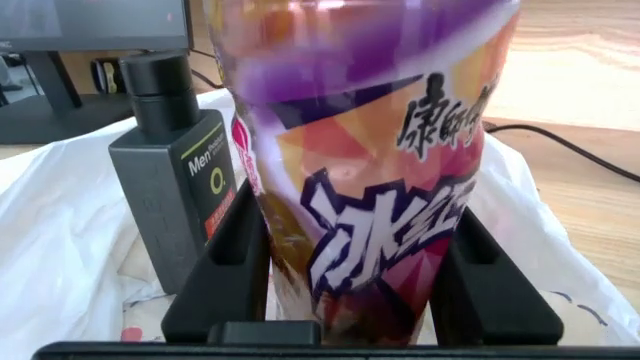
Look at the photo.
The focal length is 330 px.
Input: Which one is closer up, the dark bottle @ <171, 171> or the tea bottle @ <370, 150>?
Output: The tea bottle
Input: Where along the depth axis is the point at <500, 118>, counting from the camera?
Output: 39.3 centimetres
Input: Estimate the depth separation of the point at <42, 217> relative to the point at <303, 175>.
Output: 11.8 centimetres
Input: Say the depth of the point at <369, 202>.
Output: 6.1 centimetres
